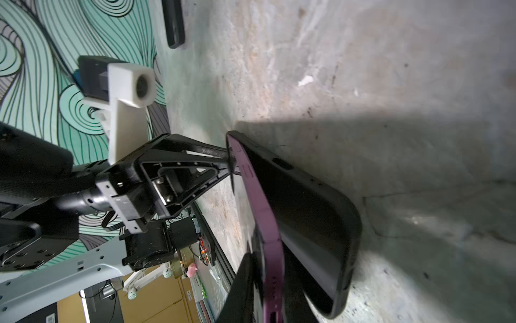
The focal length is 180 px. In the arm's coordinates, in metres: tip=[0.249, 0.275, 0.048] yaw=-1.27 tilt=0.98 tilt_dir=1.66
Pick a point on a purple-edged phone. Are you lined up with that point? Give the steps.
Purple-edged phone: at (271, 293)
Going straight down, the gripper lands at: (320, 229)
Gap right in the image: about 0.021 m (measured in the arm's xy plane; from this camera angle, the point appears left of the landing spot)
Gap up in the image: about 0.011 m (measured in the arm's xy plane; from this camera angle, the point appears below the landing spot)
Image right, in the arm's axes = (cos(yaw), sin(yaw)) = (cos(-1.27), sin(-1.27)) = (0.296, -0.955)
Image up, in the arm's axes = (-sin(yaw), cos(yaw)) = (0.955, 0.296)
Move = gap right * image right + gap up * image up = 0.021 * (0.296, -0.955) + 0.011 * (0.955, 0.296) = (0.017, -0.017) m
New position = tip + move = (0.249, 0.275) + (0.017, -0.017) = (0.266, 0.258) m
Distance to move = sqrt(0.017^2 + (-0.017)^2) = 0.024 m
Lined up (within 0.02 m)? 0.024 >= 0.02, so no
